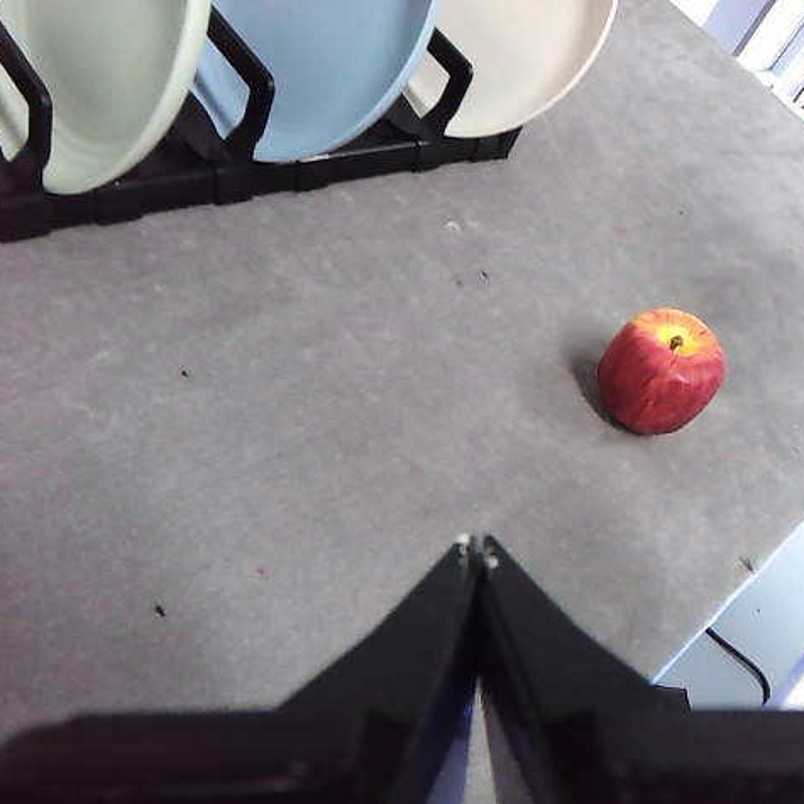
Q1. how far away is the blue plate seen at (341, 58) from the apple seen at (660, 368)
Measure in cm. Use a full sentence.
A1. The 3D distance between the apple seen at (660, 368) and the blue plate seen at (341, 58) comes to 25.8 cm.

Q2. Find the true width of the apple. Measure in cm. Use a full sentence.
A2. To fit around the apple, the fingers should spread 6.6 cm.

